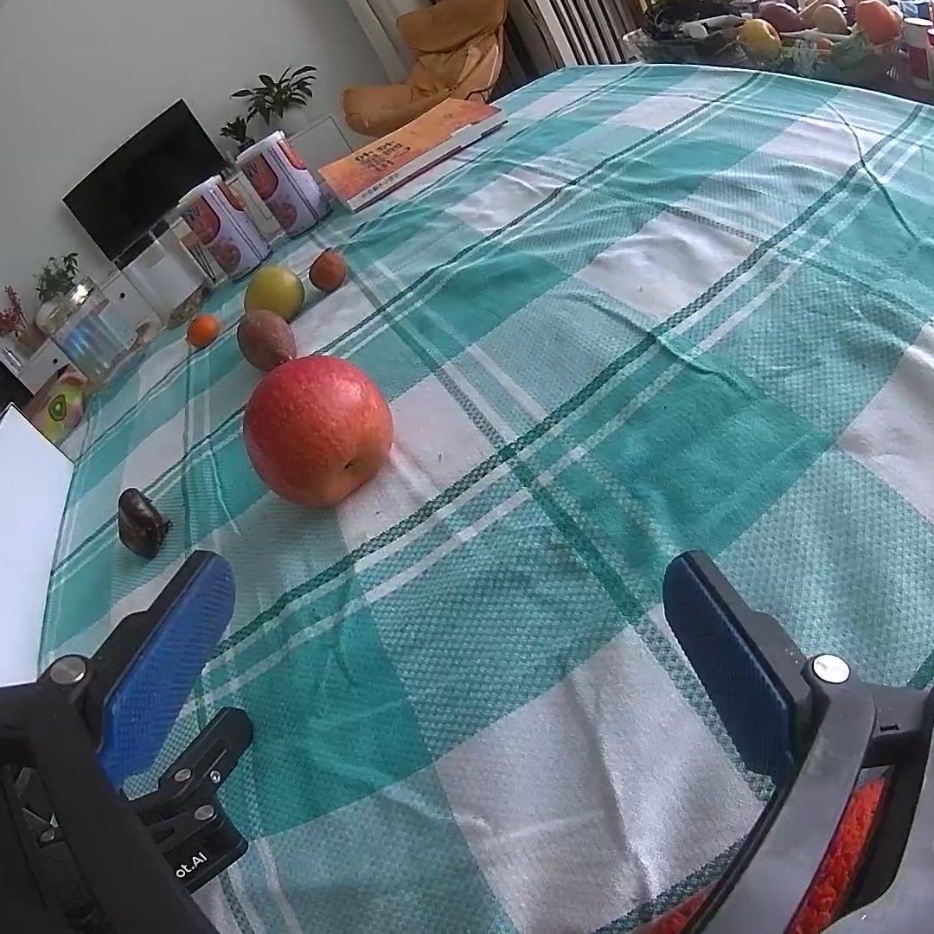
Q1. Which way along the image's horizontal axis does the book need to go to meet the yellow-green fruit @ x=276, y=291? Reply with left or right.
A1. left

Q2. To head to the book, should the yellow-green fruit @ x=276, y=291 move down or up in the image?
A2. up

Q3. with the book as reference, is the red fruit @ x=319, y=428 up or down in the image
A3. down

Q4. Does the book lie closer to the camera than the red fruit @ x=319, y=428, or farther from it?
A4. farther

